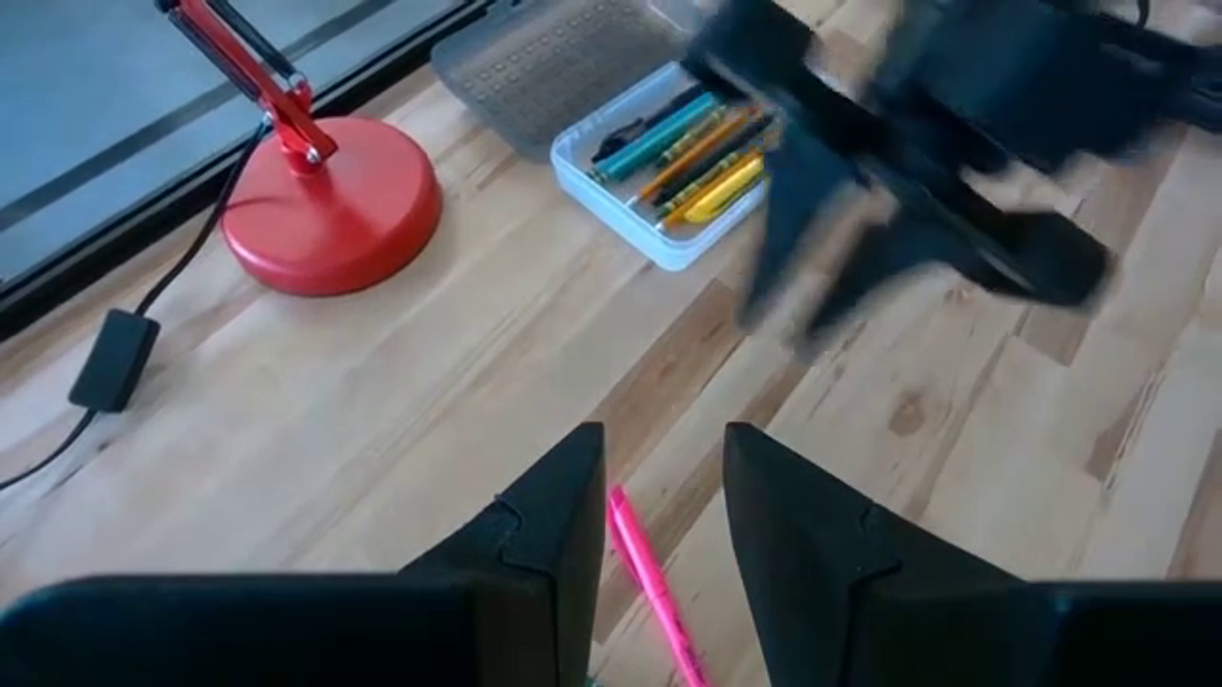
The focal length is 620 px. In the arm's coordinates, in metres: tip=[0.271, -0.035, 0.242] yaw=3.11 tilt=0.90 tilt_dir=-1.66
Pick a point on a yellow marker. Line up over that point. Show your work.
Yellow marker: at (739, 180)
Spot straight below the gripper: (602, 634)
Gap right in the picture ≈ 0.098 m
Gap up in the picture ≈ 0.310 m
Picture right, in the arm's axes = (cos(yaw), sin(yaw)) = (cos(3.11), sin(3.11)) = (-1.000, 0.032)
Picture up, in the arm's axes = (-sin(yaw), cos(yaw)) = (-0.032, -1.000)
Move = gap right × picture right + gap up × picture up = 0.098 × (-1.000, 0.032) + 0.310 × (-0.032, -1.000) = (-0.108, -0.307) m
Target = tip + move = (0.271, -0.035) + (-0.108, -0.307) = (0.163, -0.342) m
Distance to move = √((-0.108)² + (-0.307)²) = 0.325 m
Lined up already (within 0.02 m)? 0.325 ≥ 0.02, so no
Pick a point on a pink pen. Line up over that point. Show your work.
Pink pen: at (621, 518)
Spot straight below the gripper: (602, 634)
Gap right in the picture ≈ 0.009 m
Gap up in the picture ≈ 0.057 m
Picture right, in the arm's axes = (cos(yaw), sin(yaw)) = (cos(3.11), sin(3.11)) = (-1.000, 0.032)
Picture up, in the arm's axes = (-sin(yaw), cos(yaw)) = (-0.032, -1.000)
Move = gap right × picture right + gap up × picture up = 0.009 × (-1.000, 0.032) + 0.057 × (-0.032, -1.000) = (-0.011, -0.057) m
Target = tip + move = (0.271, -0.035) + (-0.011, -0.057) = (0.260, -0.092) m
Distance to move = √((-0.011)² + (-0.057)²) = 0.058 m
Lined up already (within 0.02 m)? 0.058 ≥ 0.02, so no
